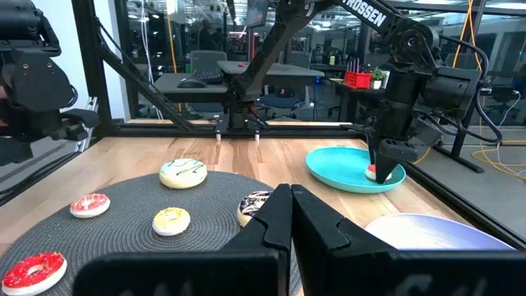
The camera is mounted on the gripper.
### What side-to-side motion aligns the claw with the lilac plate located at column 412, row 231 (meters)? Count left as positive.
-0.197

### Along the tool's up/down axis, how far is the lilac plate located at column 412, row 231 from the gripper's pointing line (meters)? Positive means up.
-0.189

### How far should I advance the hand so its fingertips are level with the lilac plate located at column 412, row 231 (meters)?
0.220

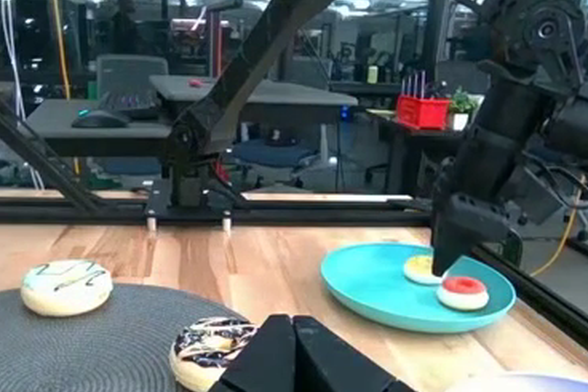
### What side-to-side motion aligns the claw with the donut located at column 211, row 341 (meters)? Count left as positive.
0.039

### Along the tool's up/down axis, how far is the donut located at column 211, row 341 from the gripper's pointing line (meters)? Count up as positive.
-0.154

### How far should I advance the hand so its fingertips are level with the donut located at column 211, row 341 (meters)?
0.256

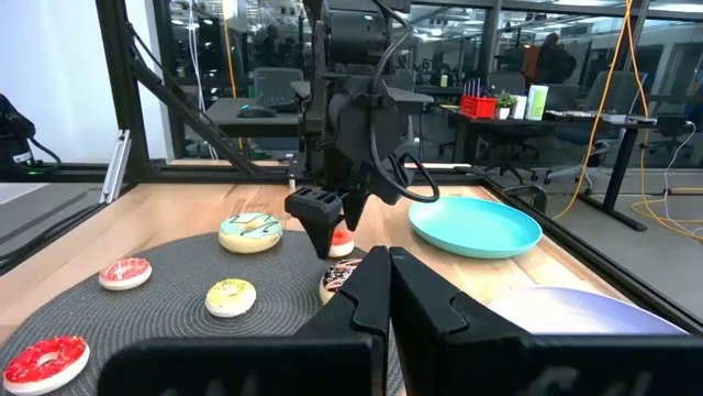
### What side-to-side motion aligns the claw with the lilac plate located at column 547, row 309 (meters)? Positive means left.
-0.194

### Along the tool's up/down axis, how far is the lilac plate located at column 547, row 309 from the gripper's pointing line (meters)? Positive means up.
-0.189

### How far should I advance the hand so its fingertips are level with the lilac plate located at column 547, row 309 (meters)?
0.220

